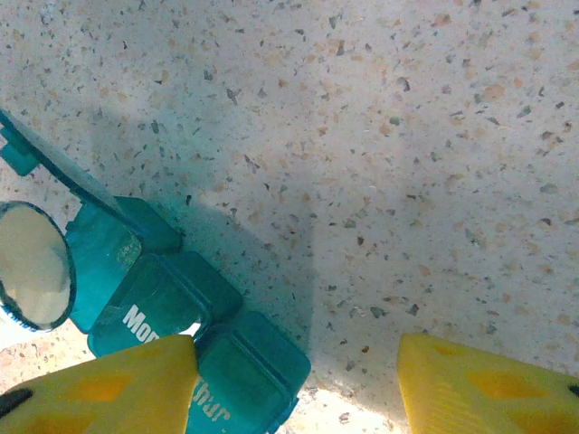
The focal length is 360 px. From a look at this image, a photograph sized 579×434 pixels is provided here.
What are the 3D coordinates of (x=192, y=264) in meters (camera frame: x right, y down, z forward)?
(-0.031, 0.014, 0.110)

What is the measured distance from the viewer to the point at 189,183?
12.2 cm

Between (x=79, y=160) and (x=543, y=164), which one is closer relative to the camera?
(x=543, y=164)

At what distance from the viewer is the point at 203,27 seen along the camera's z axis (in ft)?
0.392

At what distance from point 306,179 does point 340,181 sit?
11mm

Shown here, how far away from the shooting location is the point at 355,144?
0.104m

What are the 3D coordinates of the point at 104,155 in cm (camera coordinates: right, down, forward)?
(-7.1, -2.5, 13.3)

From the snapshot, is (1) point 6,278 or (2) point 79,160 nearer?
(1) point 6,278

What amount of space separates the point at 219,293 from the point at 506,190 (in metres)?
0.085

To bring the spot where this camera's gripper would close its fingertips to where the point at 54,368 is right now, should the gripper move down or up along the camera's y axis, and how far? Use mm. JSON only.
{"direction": "down", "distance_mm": 25}

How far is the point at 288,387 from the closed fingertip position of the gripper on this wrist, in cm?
1.1

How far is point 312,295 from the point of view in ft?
0.355

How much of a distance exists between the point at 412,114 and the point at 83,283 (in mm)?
108

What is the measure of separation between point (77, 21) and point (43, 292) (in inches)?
4.34

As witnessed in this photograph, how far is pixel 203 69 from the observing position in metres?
0.120

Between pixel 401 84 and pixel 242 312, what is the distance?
0.084 m

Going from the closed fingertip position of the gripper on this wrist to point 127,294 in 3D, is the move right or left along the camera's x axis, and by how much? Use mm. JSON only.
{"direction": "left", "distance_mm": 49}

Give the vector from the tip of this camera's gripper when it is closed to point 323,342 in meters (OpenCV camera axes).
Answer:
(0.009, 0.002, 0.014)

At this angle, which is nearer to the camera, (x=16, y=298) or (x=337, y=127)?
(x=16, y=298)

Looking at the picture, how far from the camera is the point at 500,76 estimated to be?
0.092 m

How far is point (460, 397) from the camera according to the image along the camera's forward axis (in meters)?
0.061

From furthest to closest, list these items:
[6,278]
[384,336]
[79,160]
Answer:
1. [79,160]
2. [384,336]
3. [6,278]

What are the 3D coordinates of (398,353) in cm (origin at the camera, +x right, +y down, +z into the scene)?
(2.8, 3.5, 9.3)

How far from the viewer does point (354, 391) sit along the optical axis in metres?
0.105

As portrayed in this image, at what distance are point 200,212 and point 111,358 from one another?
0.183 ft

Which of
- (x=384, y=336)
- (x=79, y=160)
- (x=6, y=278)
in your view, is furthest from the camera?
(x=79, y=160)

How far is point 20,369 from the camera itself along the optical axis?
14.9 centimetres
